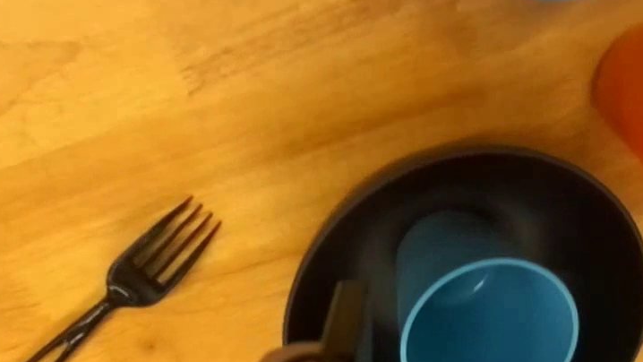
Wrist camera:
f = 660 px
Query: is the camera less than 18 inches away from the surface at 619,340
Result: yep
Query: Is the surface at 628,186 farther from the camera than the surface at 621,282?
Result: yep
Query: Estimate depth: the surface at 44,233. No need to be exact. Spell it out.
Result: thirteen inches
Query: Taking depth into account, what's the distance between the surface at 102,303 and the surface at 388,217? No need to be exact. Spell it out.
Result: six inches
Query: Estimate depth: the surface at 180,171. No need to be exact. Spell it out.
Result: thirteen inches
Query: I need to know if the surface at 102,303 is closer than 30 inches to the camera.
Result: yep
Query: Q: distance between the surface at 44,233 and the surface at 180,171? No need to be exact. Spell it out.
Result: three inches
Query: Tell me how far into the scene the surface at 388,217 sits, measured from the camera. No need to be exact. Spell it out.
Result: thirteen inches
